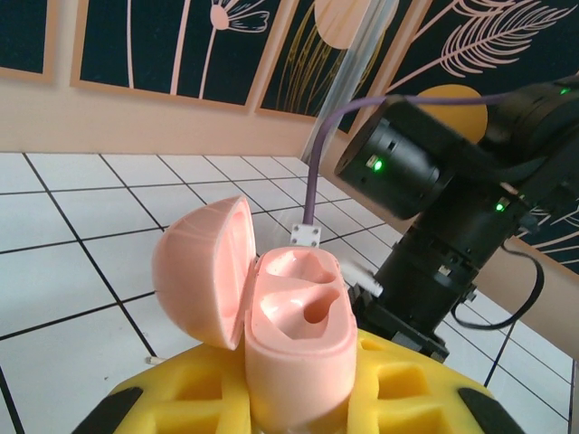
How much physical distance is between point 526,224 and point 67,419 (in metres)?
0.346

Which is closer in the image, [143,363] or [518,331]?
[143,363]

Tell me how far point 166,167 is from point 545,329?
764 millimetres

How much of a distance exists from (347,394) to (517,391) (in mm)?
537

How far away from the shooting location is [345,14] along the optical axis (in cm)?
75.9

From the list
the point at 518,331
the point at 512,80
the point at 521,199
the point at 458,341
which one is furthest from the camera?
the point at 512,80

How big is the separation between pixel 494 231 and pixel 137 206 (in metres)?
0.423

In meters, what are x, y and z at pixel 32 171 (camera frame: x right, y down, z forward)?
(-0.330, -0.062, 0.458)

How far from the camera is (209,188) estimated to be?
610 mm

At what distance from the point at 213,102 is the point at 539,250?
67.3 centimetres

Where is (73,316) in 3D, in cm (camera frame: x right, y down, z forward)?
(-18.9, 8.6, 31.2)

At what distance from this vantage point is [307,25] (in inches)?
27.71

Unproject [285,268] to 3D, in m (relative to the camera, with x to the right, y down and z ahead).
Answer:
(-0.001, 0.013, 0.090)

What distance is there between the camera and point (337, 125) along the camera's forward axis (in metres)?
0.917

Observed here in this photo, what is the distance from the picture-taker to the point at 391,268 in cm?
26.0

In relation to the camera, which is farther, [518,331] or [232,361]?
[518,331]

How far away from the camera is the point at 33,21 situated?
41.4 cm

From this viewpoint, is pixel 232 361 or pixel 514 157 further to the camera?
pixel 514 157

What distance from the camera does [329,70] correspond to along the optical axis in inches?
32.76

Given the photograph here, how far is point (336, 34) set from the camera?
77.6cm

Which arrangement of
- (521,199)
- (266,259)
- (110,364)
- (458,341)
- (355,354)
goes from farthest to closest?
(458,341), (110,364), (521,199), (266,259), (355,354)

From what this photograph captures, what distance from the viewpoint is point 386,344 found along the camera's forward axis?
78mm

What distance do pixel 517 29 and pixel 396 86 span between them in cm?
24.1
